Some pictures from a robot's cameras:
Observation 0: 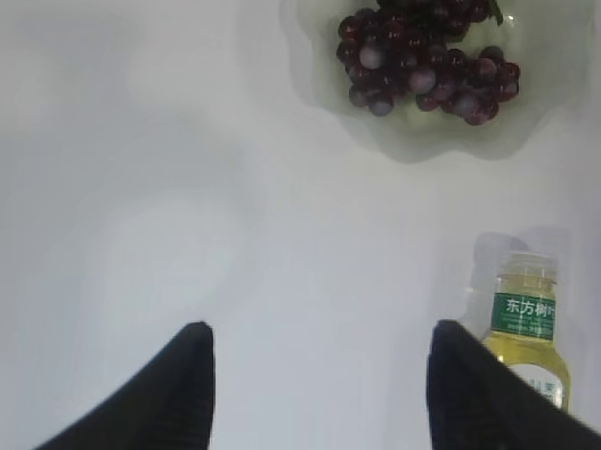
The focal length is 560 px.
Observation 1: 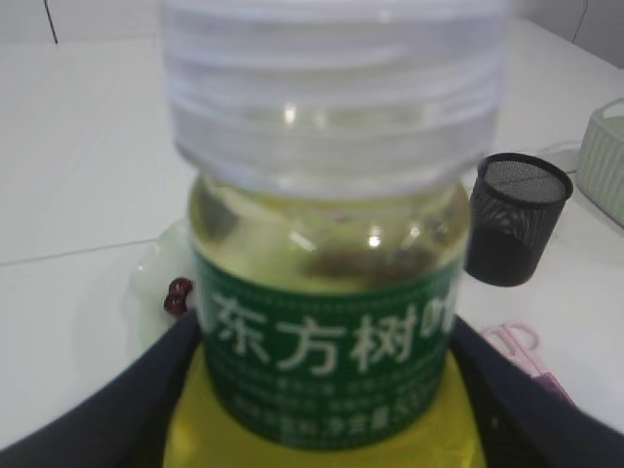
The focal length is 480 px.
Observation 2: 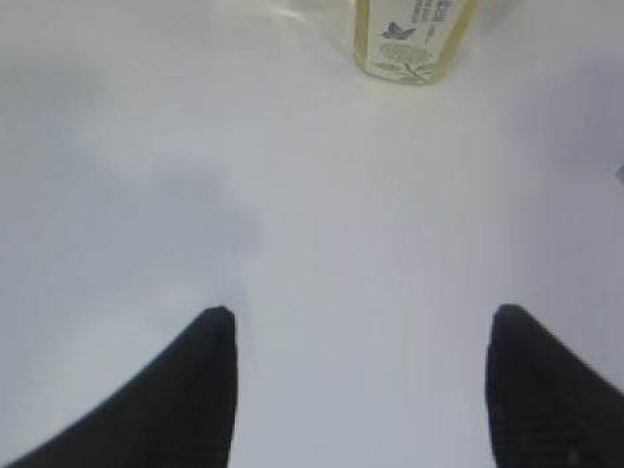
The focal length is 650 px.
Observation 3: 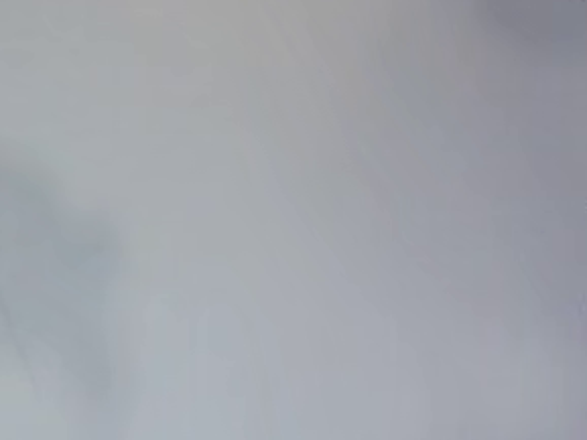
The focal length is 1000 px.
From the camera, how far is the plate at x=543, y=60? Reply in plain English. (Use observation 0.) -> Along the camera's viewing axis, the plate at x=543, y=60 is 45.0cm out.
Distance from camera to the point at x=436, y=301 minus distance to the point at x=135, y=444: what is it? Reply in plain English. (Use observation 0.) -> Behind the point at x=135, y=444, at a greater camera distance, sits the point at x=436, y=301, by 36.0cm.
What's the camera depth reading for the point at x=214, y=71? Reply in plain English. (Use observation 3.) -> The camera sees the point at x=214, y=71 at a depth of 33.8cm.
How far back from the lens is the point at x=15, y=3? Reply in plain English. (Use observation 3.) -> Seen from the camera, the point at x=15, y=3 lies at a depth of 33.5cm.
